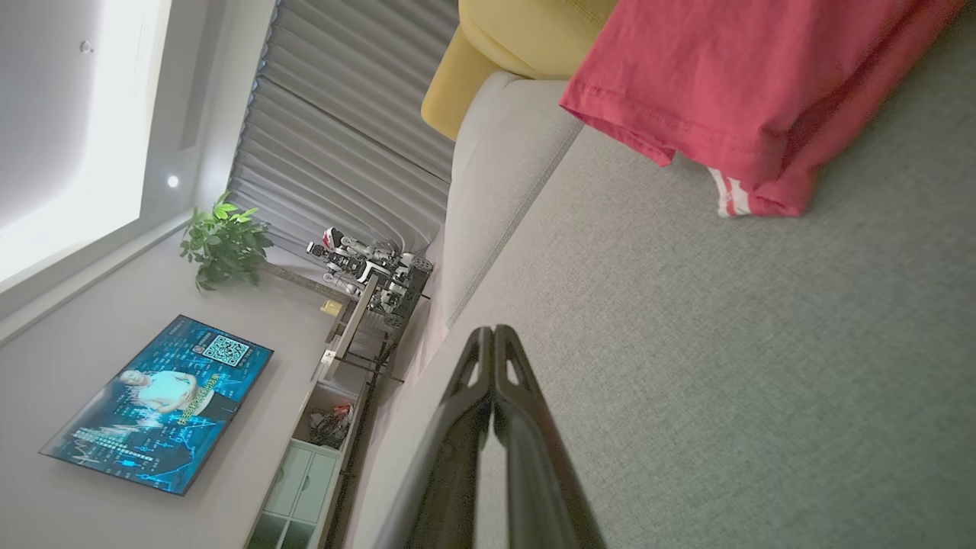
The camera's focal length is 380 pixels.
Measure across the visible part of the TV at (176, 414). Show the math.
Real span ≈ 76.4 cm
Edge pixels: (114, 375), (217, 440)
Apparent span = √((217 − 114)² + (440 − 375)²) = 122 px
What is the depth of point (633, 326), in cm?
21.9
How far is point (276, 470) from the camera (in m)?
2.096
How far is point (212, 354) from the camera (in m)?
2.670
